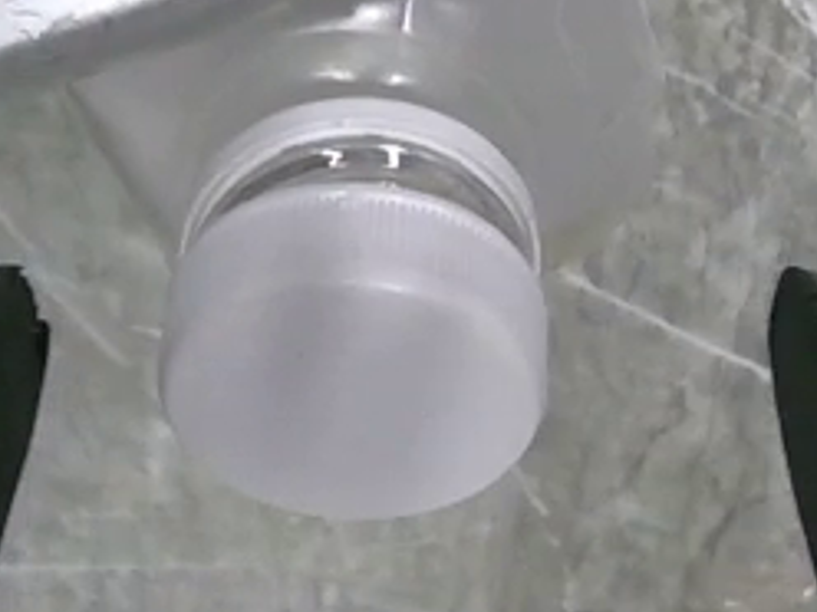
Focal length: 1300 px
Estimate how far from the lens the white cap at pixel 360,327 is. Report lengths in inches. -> Approximately 4.9 inches.
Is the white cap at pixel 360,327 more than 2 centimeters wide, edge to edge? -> Yes.
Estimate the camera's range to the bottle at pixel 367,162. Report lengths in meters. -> Approximately 0.128 meters.
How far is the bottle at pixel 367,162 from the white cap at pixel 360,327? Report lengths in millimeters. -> Approximately 16 millimeters.
